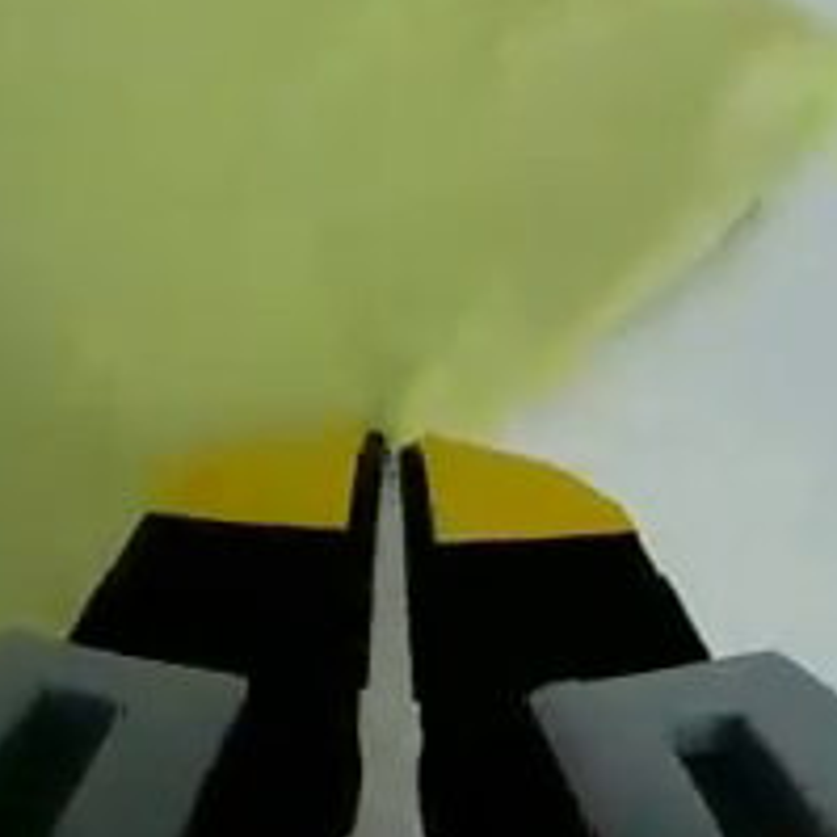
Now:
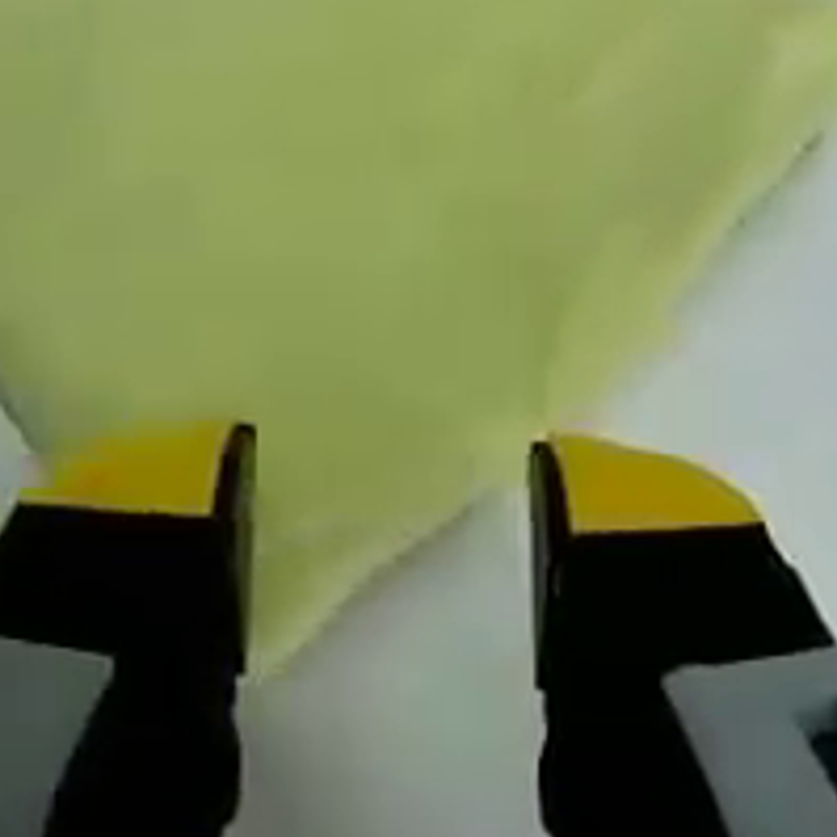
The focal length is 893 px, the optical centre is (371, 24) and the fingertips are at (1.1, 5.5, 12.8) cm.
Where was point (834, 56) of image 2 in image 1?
[812, 93]
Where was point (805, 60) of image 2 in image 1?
[777, 93]
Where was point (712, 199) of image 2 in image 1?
[653, 228]
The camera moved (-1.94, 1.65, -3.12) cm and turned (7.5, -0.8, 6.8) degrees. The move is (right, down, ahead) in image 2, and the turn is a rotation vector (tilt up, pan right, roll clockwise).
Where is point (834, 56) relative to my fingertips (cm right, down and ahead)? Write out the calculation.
Match in image 1: (812, 93)
Lens distortion: large, but it mostly cancels out here
Without the rotation = (812, 93) rotated by (-7.5, 0.8, -6.8) degrees = (847, 158)
Shift in y = 158 − 56 = 102 px
Pixels from centre = 158 − 24 = 134 px
Depth = (focal length × move down − pixels from centre × move ahead) ÷ shift = (893 × 1.65 − 134 × (-3.12)) ÷ 102 = (1473.45 − (-418.08)) ÷ 102 = 1891.53 ÷ 102 = 18.5 cm
Right of the camera ≈ 10.6 cm
Down from the camera ≈ 0.7 cm
Offset = (right, down, depth) − fingertips = (10.6, 0.7, 18.5) − (1.1, 5.5, 12.8) = (9.5, -4.8, 5.7) cm
Between the fingers? no
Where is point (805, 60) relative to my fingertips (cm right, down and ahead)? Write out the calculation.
Match in image 1: (777, 93)
Lens distortion: large, but it mostly cancels out here
Without the rotation = (777, 93) rotated by (-7.5, 0.8, -6.8) degrees = (811, 162)
Shift in y = 162 − 60 = 102 px
Pixels from centre = 162 − 24 = 138 px
Depth = (focal length × move down − pixels from centre × move ahead) ÷ shift = (893 × 1.65 − 138 × (-3.12)) ÷ 102 = (1473.45 − (-430.56)) ÷ 102 = 1904.01 ÷ 102 = 18.7 cm
Right of the camera ≈ 10.0 cm
Down from the camera ≈ 0.8 cm
Offset = (right, down, depth) − fingertips = (10.0, 0.8, 18.7) − (1.1, 5.5, 12.8) = (8.9, -4.7, 5.9) cm
Between the fingers? no
